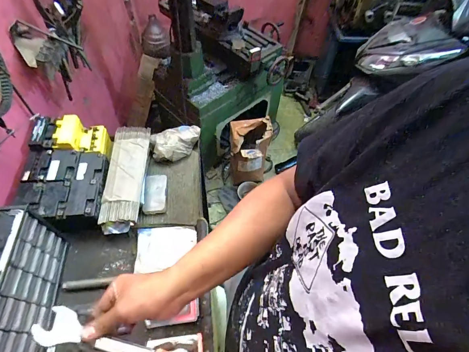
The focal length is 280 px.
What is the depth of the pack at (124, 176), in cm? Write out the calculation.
Endpoints: (133, 126), (116, 221)
Actual span ~ 29.3 cm
Span in pixels = sqrt((133 - 116)**2 + (221 - 126)**2) = 97 px
Distance = focal length * actual span / span in pixels = 280 * 29.3 / 97 = 84.6 cm
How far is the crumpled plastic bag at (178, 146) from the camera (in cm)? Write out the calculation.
Endpoints: (150, 147), (199, 135)
Actual span ~ 17.3 cm
Span in pixels = sqrt((199 - 150)**2 + (147 - 135)**2) = 50 px
Distance = focal length * actual span / span in pixels = 280 * 17.3 / 50 = 96.9 cm
